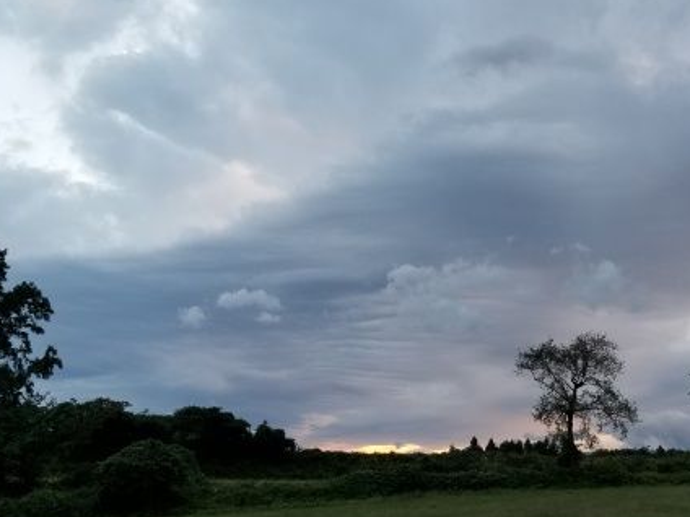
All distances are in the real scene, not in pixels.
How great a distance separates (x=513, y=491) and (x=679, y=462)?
23025mm

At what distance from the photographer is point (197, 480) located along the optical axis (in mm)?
45074

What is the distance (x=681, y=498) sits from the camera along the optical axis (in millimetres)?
36535

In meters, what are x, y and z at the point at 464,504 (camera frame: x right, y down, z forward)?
(4.83, 9.91, 38.14)

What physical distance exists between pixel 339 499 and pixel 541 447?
94.7ft

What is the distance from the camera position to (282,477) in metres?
64.6

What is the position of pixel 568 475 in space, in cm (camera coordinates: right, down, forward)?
(1161, 1126, 4881)

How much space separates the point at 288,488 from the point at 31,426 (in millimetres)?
13351

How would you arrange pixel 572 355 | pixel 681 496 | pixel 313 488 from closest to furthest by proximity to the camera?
1. pixel 681 496
2. pixel 313 488
3. pixel 572 355

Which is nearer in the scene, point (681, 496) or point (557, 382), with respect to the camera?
point (681, 496)

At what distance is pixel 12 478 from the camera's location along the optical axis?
47.5m

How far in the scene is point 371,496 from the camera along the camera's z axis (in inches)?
1795

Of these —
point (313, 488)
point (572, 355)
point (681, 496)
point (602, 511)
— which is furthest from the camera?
point (572, 355)

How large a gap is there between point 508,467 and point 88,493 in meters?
22.0

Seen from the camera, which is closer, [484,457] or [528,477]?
[528,477]

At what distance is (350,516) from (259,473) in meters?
31.7

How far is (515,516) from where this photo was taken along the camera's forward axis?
30955mm

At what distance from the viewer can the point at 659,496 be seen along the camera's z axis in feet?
125

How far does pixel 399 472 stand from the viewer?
47.5 metres

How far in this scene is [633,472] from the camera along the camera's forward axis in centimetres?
5296

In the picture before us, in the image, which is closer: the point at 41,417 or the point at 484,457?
the point at 41,417

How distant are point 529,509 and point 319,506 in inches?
454

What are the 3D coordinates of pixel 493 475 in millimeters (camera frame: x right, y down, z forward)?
(7596, 11052, 48116)
